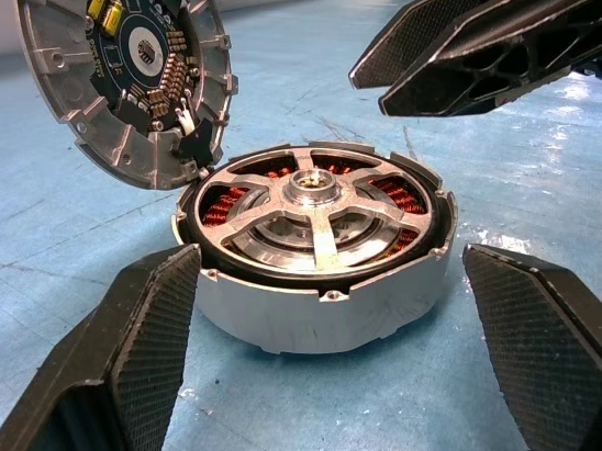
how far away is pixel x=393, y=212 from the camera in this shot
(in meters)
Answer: 0.14m
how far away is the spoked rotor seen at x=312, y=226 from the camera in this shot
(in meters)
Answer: 0.14m
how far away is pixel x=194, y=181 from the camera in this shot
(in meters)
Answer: 0.16m
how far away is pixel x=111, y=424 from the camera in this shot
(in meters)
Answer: 0.06m
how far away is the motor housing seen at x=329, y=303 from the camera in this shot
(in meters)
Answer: 0.11m
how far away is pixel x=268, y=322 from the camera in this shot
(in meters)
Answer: 0.12m
